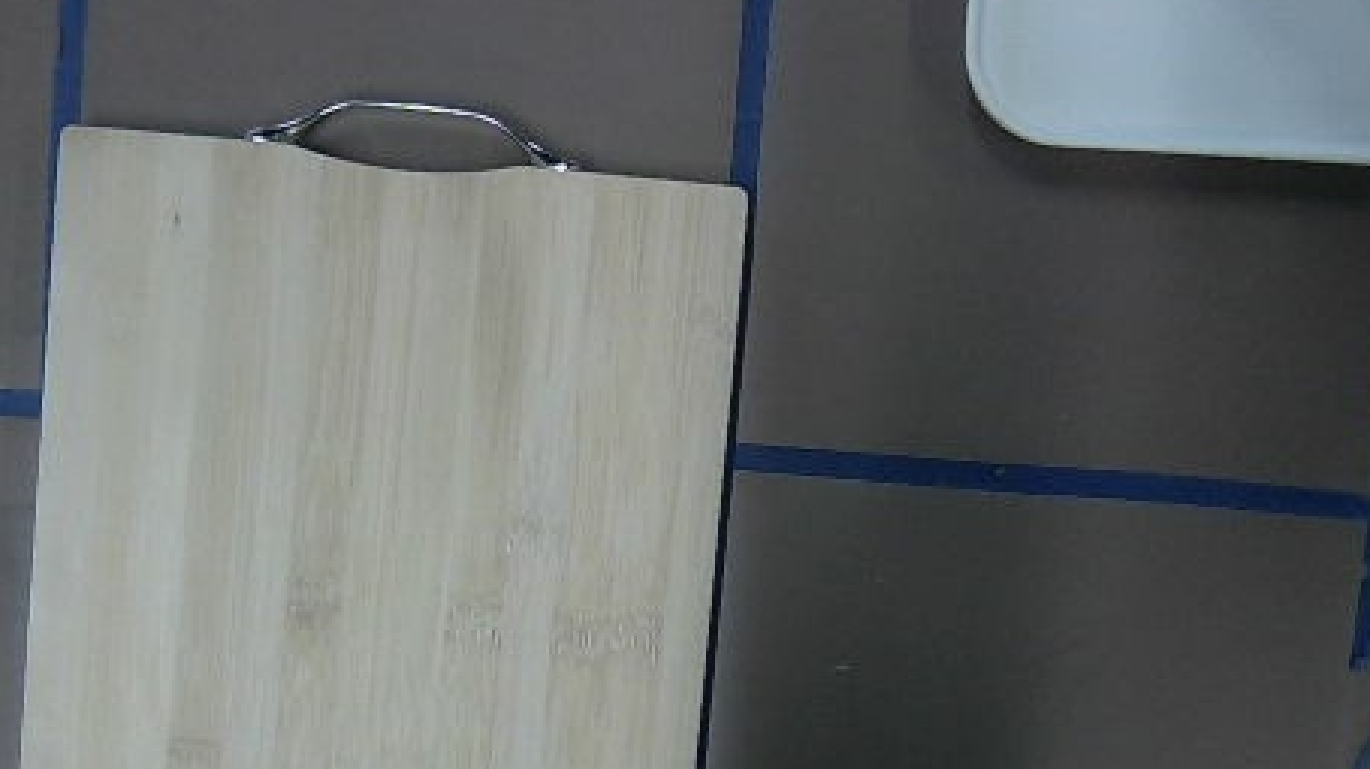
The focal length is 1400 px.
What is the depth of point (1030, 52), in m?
0.490
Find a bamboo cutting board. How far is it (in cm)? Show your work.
Pixel: (381, 468)
Opposite edges: (34, 584), (705, 645)
Size in pixels = √((705 - 34)² + (645 - 584)²) = 674 px
True size ≈ 24.2 cm
Depth = focal length × true size / size in pixels = 1400 × 24.2 / 674 = 50.3 cm
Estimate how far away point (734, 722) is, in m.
0.512
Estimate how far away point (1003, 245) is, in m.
0.497
